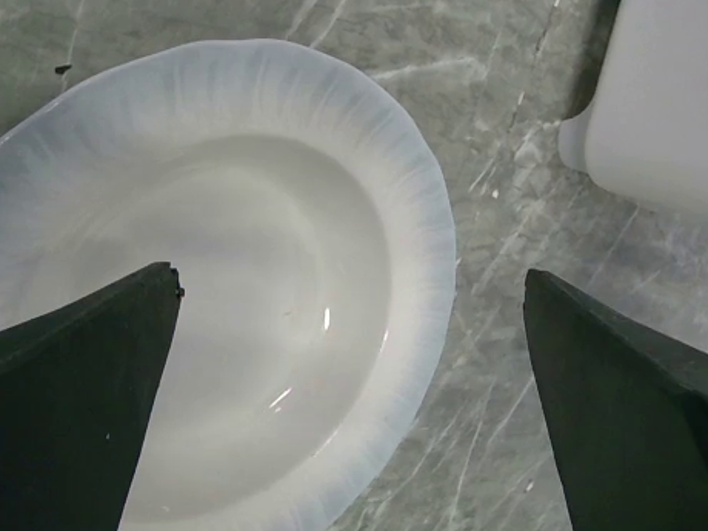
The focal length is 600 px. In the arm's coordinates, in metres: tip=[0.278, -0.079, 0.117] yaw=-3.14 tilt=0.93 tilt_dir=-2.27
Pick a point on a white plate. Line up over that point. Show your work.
White plate: pixel (254, 165)
Where the gripper would land: (177, 206)
Error right in the picture ≈ 0.029 m
Error up in the picture ≈ 0.014 m
Picture right, in the arm's axes = (cos(yaw), sin(yaw)) = (cos(-3.14), sin(-3.14)) = (-1.000, -0.002)
Picture up, in the arm's axes = (-sin(yaw), cos(yaw)) = (0.002, -1.000)
Move = error right * picture right + error up * picture up = 0.029 * (-1.000, -0.002) + 0.014 * (0.002, -1.000) = (-0.029, -0.014) m
Target = tip + move = (0.278, -0.079) + (-0.029, -0.014) = (0.249, -0.093) m
Length of the move = sqrt((-0.029)^2 + (-0.014)^2) = 0.032 m
Lined up before moving (within 0.02 m)? 0.032 >= 0.02, so no
